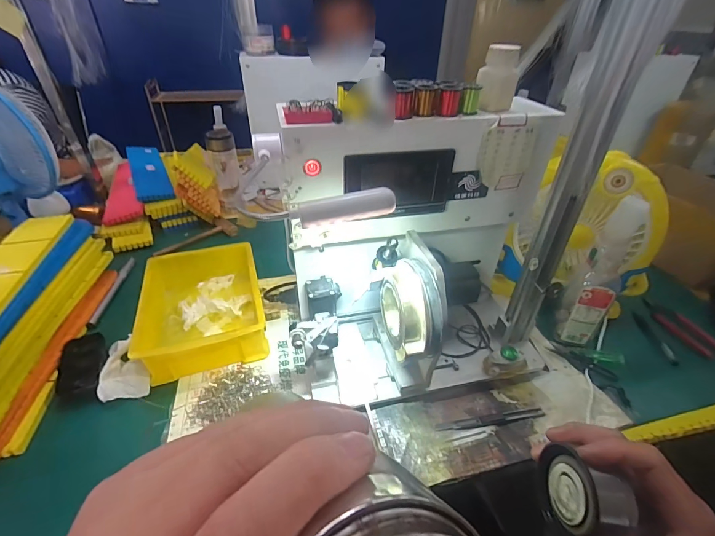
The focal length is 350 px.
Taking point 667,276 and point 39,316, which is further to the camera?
point 667,276

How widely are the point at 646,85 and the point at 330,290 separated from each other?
120.8 cm

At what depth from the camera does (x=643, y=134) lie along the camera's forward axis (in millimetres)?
1077

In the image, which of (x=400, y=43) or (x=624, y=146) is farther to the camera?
(x=400, y=43)

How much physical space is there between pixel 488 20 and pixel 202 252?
2214 mm

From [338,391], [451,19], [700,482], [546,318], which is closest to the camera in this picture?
[338,391]

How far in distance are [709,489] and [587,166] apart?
0.83 m

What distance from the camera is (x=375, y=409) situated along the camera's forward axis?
1.583ft

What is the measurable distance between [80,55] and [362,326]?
865 millimetres

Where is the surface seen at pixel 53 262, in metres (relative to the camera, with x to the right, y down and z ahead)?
(-0.472, -0.008, 0.548)

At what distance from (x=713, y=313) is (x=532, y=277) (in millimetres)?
484

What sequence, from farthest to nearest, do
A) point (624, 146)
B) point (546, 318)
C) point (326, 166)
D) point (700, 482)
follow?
point (624, 146) → point (700, 482) → point (546, 318) → point (326, 166)

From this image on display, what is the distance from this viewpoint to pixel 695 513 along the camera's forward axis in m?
0.23

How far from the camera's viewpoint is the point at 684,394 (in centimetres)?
50.5

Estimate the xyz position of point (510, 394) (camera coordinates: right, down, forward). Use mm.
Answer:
(219, 182, 505)

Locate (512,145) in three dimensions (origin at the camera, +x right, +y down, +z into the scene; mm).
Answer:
(194, -153, 442)

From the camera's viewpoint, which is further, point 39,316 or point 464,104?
point 39,316

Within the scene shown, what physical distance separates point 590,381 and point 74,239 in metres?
0.86

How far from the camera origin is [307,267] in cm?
53.6

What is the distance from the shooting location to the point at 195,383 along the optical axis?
20.10 inches

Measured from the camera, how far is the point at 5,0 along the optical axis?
666mm

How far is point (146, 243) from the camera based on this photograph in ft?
2.61

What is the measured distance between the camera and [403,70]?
2.16 m
